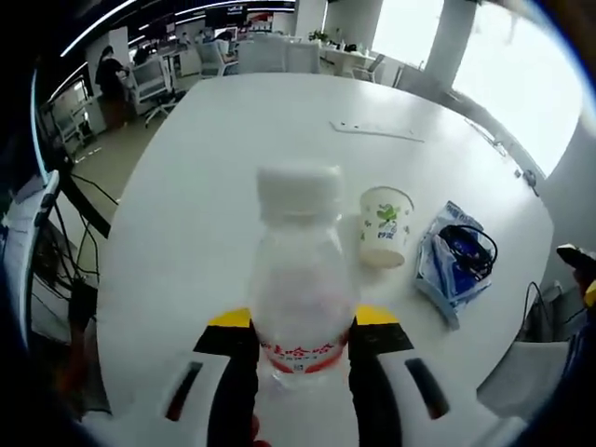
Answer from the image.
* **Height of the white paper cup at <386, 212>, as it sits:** 62 millimeters
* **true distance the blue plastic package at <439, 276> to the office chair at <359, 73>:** 3164 millimeters
